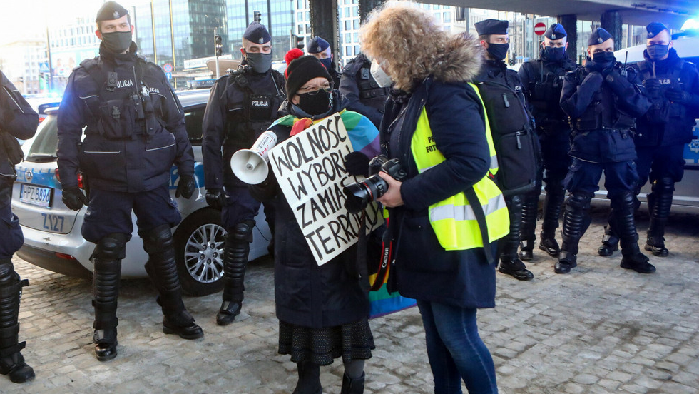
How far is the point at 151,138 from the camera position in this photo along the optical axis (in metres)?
4.62

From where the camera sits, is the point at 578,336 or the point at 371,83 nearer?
the point at 578,336

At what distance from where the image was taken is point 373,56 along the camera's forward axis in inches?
119

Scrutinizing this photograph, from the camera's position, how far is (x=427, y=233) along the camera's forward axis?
290 cm

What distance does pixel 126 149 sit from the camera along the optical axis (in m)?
4.51

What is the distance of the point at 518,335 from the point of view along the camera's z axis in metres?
4.58

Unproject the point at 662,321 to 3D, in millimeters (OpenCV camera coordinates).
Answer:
(2194, 873, 4793)

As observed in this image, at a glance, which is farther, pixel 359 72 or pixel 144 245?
pixel 359 72

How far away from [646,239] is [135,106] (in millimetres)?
5286

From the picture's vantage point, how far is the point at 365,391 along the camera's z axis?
12.5 ft

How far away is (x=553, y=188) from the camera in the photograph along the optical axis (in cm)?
679

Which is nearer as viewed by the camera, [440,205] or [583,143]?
[440,205]

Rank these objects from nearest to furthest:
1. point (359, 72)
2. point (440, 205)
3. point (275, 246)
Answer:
point (440, 205) < point (275, 246) < point (359, 72)

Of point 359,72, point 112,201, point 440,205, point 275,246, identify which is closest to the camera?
point 440,205

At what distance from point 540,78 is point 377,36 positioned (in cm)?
392

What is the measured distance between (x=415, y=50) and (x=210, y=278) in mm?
3554

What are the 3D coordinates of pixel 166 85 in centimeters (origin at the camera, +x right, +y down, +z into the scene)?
(-129, -79, 482)

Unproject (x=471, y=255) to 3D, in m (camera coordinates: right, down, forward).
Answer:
(0.52, 0.25, 2.92)

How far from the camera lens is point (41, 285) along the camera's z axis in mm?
6298

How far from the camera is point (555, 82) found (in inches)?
252

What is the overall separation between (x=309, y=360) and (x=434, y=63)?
161 centimetres

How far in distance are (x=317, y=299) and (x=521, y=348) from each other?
67.1 inches

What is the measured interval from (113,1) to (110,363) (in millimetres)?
2421
